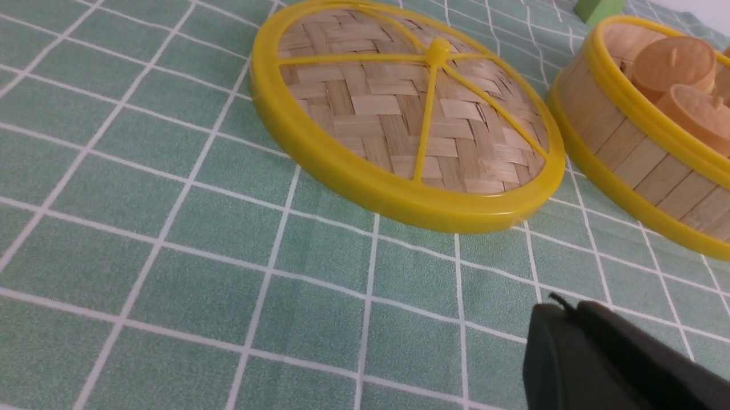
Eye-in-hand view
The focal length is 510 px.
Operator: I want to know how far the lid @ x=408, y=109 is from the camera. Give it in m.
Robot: 0.296 m
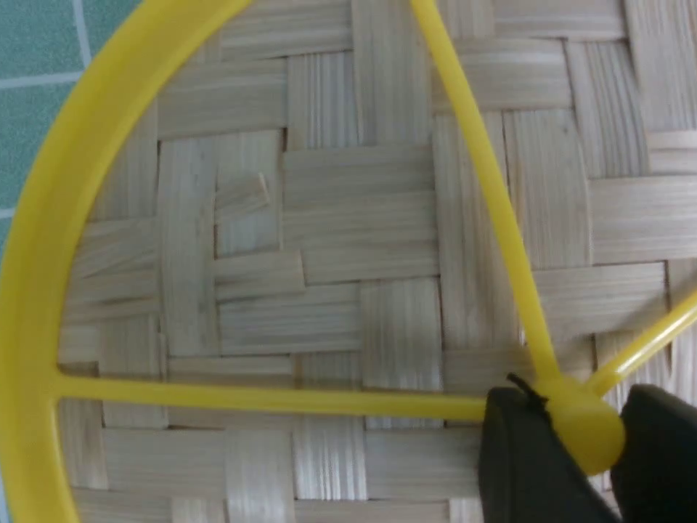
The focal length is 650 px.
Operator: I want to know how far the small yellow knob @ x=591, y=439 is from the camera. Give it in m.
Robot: 0.114 m
